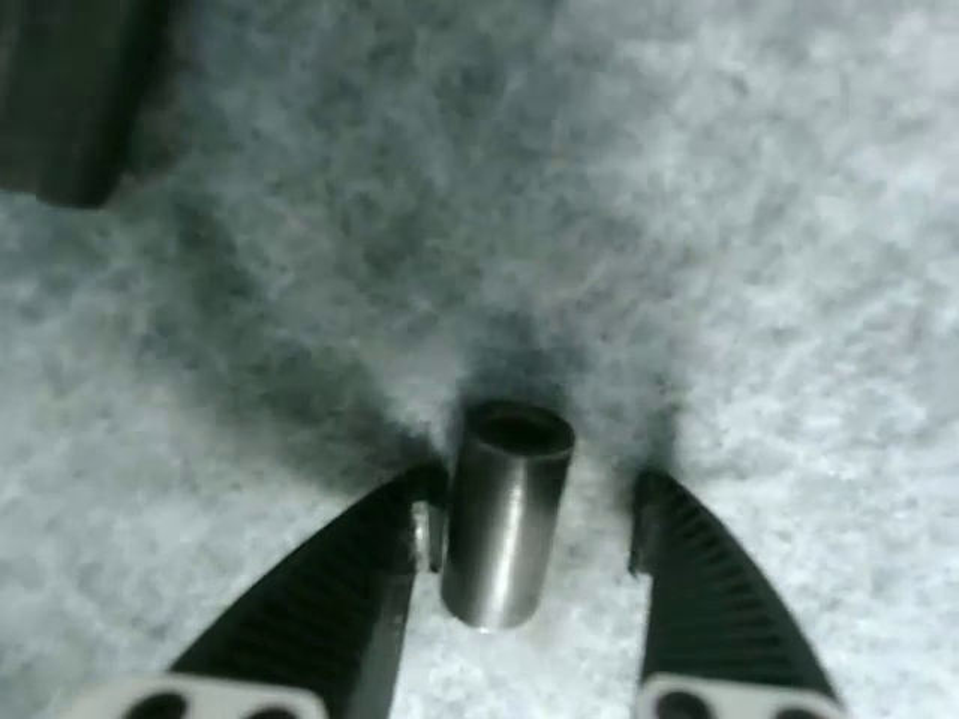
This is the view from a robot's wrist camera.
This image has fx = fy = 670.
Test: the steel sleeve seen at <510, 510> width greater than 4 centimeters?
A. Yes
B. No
B. No
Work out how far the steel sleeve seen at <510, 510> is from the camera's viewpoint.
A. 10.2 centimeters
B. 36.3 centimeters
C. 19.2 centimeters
A. 10.2 centimeters
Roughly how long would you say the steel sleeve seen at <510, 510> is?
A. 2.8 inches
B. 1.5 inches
B. 1.5 inches
